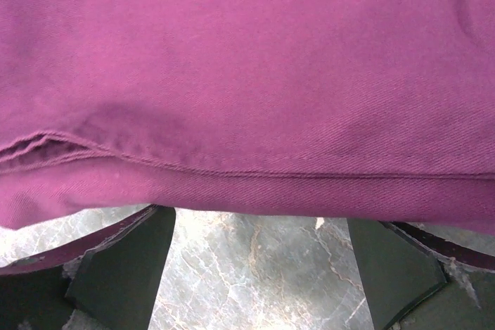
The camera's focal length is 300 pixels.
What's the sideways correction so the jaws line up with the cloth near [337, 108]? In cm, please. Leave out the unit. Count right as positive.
3.0
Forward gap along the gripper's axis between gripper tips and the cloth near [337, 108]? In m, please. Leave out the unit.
0.008
